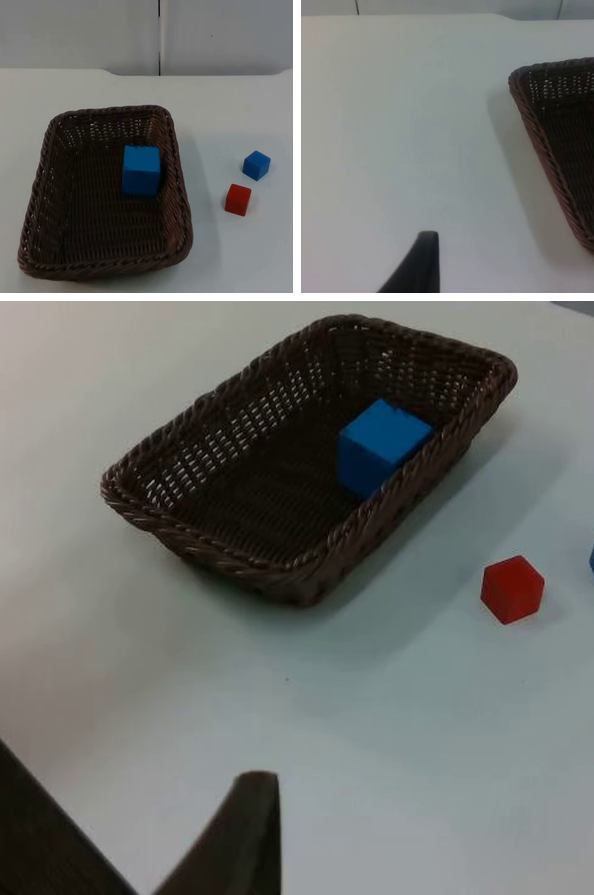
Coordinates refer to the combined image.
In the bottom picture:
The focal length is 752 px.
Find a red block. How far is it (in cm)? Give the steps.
Location: (513, 587)
Edge pixels: (483, 601), (542, 577)
Apparent span = sqrt((542 - 483)^2 + (601 - 577)^2) = 64 px
Real span ≈ 4.2 cm
Distance from the camera = focal length * real span / apparent span = 752 * 4.2 / 64 = 49.4 cm
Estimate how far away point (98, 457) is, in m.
0.655
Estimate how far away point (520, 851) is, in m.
0.399
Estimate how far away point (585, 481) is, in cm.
59.3
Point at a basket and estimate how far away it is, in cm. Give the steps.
Location: (224, 487)
Edge pixels: (185, 561), (429, 332)
Apparent span = sqrt((429 - 185)^2 + (561 - 332)^2) = 335 px
Real span ≈ 27.7 cm
Distance from the camera = focal length * real span / apparent span = 752 * 27.7 / 335 = 62.2 cm
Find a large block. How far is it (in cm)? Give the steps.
Location: (384, 446)
Edge pixels: (339, 480), (408, 414)
Apparent span = sqrt((408 - 339)^2 + (480 - 414)^2) = 95 px
Real span ≈ 6.9 cm
Distance from the camera = focal length * real span / apparent span = 752 * 6.9 / 95 = 54.6 cm
